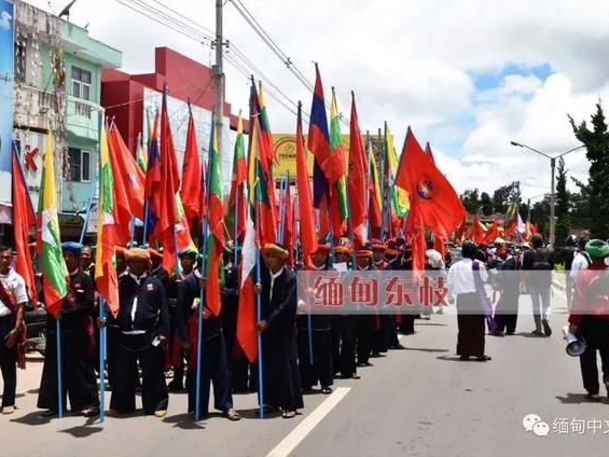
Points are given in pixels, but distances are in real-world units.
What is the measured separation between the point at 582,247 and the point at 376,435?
7.69 meters

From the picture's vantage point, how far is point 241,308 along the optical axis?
6634mm

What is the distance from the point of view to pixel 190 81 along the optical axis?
2812cm

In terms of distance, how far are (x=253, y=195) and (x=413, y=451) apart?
3015 mm

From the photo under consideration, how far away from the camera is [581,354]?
276 inches

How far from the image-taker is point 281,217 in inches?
471

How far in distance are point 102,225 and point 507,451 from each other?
4.03 m

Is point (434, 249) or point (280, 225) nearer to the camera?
point (280, 225)

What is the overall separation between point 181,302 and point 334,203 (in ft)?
10.3

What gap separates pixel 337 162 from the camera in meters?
9.05

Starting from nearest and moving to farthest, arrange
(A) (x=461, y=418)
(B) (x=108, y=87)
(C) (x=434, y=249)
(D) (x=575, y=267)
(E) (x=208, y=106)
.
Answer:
(A) (x=461, y=418), (D) (x=575, y=267), (C) (x=434, y=249), (B) (x=108, y=87), (E) (x=208, y=106)

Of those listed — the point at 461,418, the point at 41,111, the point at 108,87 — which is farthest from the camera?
the point at 108,87

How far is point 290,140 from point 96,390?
41739 millimetres

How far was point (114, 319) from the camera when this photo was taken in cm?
696

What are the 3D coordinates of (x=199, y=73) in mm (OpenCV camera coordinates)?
(-4251, -6291, 28706)

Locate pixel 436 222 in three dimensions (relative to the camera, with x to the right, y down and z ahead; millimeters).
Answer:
(2027, -91, 10823)

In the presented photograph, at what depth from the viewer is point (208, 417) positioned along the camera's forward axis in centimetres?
654

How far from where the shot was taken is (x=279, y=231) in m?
11.9

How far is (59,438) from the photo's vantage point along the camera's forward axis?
5.87m

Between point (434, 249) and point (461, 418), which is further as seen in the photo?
point (434, 249)

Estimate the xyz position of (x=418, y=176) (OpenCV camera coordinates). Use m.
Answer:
(1.76, -0.81, 10.82)

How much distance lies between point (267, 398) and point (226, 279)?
1.37 meters

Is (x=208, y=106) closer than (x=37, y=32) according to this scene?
No
